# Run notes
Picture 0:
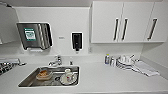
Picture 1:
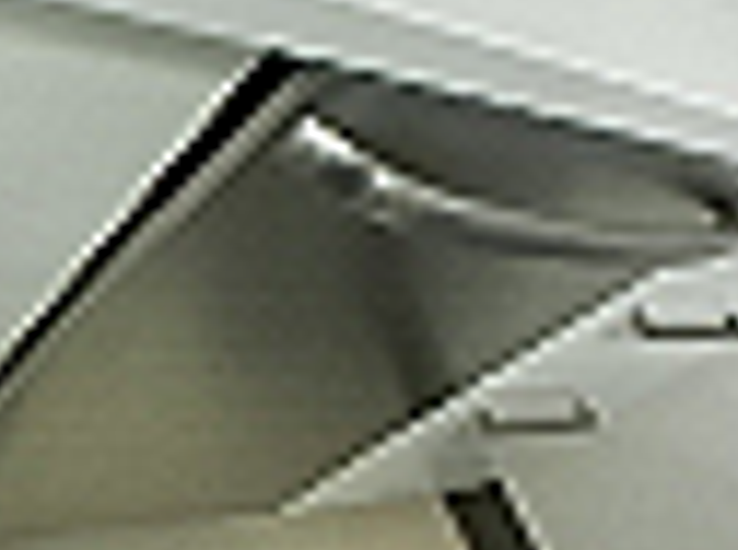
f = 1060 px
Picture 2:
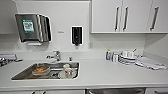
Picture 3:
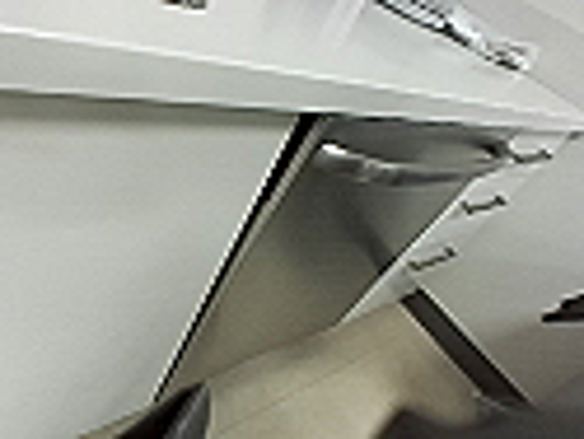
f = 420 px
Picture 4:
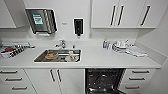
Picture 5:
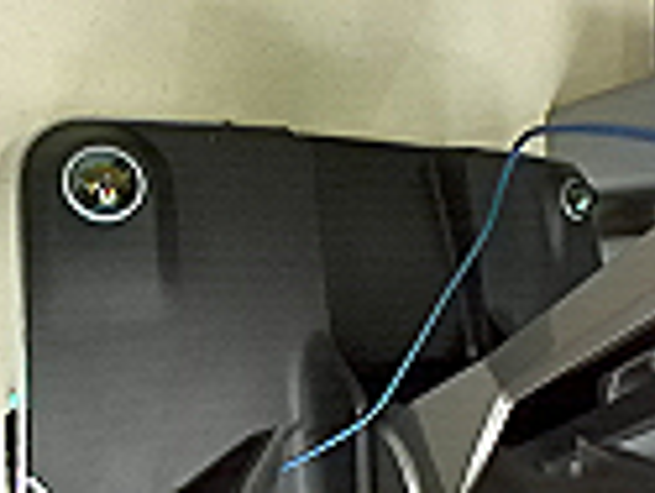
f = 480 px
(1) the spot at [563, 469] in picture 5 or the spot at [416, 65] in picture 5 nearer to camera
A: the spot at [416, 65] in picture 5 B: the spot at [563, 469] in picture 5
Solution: B
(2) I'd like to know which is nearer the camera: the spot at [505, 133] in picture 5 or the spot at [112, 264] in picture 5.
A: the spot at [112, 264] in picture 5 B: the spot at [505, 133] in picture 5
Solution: A
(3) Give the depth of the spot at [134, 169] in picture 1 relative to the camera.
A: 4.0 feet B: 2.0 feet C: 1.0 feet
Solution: B
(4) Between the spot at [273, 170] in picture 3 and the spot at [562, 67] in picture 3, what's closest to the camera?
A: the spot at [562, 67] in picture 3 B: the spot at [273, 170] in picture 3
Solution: B
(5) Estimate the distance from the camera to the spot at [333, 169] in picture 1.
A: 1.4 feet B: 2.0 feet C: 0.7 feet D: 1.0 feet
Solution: B
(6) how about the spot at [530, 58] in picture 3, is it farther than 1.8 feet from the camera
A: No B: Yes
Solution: B
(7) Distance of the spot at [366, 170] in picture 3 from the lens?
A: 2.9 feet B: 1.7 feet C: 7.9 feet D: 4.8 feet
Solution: B
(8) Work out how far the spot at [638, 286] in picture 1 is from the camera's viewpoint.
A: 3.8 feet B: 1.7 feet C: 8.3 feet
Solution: A
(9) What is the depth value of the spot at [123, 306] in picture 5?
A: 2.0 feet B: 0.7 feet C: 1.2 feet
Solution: C
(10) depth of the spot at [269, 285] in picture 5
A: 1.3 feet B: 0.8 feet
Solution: A
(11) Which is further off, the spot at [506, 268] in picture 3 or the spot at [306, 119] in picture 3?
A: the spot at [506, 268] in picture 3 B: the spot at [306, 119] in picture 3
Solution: A
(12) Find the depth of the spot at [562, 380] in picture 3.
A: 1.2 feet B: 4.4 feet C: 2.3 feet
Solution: B
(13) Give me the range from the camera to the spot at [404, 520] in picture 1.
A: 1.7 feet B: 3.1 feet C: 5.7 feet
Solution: C
